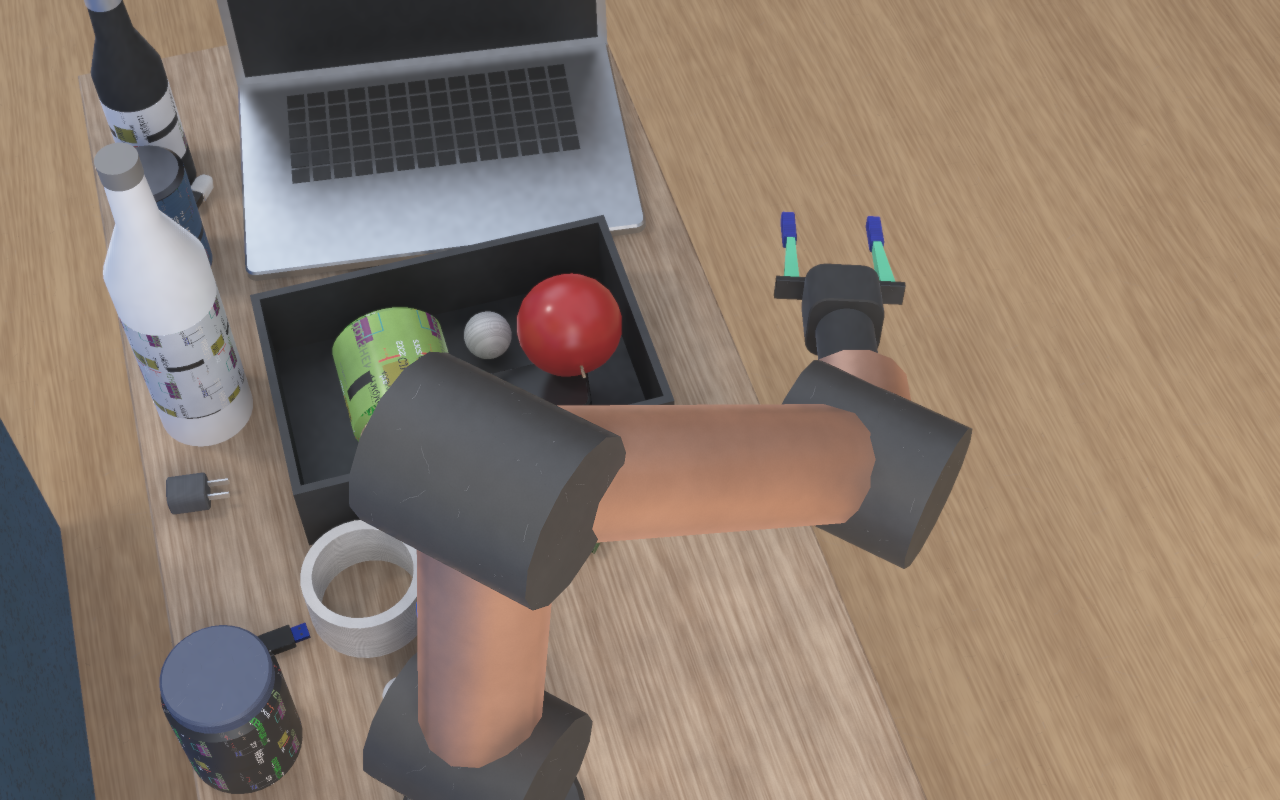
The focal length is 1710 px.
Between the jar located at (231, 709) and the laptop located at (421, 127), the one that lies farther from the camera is the laptop.
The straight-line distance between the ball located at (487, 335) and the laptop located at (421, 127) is 0.27 meters.
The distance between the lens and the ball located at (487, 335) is 1.42 meters.
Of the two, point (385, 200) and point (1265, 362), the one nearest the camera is point (385, 200).
